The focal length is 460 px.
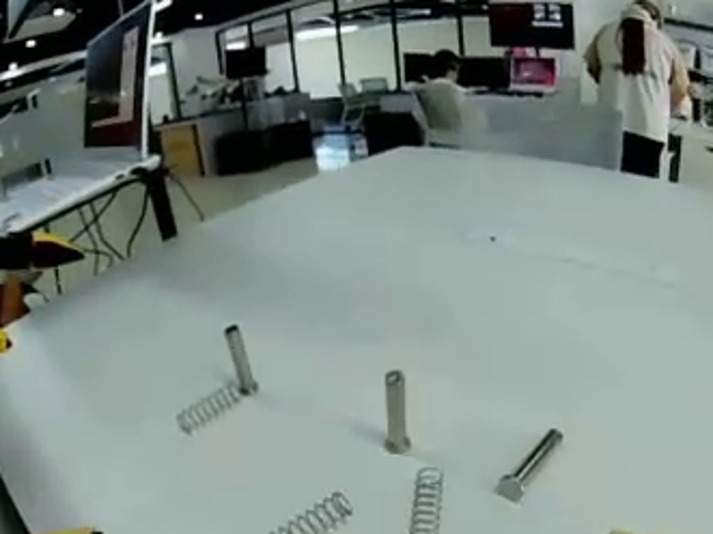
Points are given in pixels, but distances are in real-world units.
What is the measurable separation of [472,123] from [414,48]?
487.3 centimetres

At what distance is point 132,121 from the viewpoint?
1.940 ft

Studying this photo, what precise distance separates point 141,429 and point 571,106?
1.205 meters

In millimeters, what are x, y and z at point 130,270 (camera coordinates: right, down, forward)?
(-340, -5, 633)

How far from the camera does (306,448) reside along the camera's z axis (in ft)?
0.924

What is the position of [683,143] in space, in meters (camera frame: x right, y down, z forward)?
(2.155, -0.925, 2.392)

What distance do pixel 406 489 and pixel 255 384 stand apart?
0.154 m

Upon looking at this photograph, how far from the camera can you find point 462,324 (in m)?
0.407

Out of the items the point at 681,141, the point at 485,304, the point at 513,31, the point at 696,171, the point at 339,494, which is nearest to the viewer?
the point at 339,494

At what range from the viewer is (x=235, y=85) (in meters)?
5.312

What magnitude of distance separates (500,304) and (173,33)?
6521 mm

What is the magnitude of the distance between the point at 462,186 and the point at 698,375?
24.33 inches

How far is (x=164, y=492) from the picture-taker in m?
0.250

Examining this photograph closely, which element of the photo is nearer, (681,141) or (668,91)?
(668,91)

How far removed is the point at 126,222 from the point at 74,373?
367.7 cm

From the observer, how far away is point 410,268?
1.742 ft

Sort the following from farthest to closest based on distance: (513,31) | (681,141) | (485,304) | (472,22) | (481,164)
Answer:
(472,22) → (513,31) → (681,141) → (481,164) → (485,304)

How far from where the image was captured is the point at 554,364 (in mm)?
338

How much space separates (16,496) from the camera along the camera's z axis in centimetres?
24.0

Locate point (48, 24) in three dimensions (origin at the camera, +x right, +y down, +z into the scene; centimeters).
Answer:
(-378.4, -333.3, 425.7)

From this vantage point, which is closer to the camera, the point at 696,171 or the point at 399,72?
the point at 696,171

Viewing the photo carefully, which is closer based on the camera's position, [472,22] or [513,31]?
[513,31]

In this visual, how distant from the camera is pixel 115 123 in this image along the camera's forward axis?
2.108ft
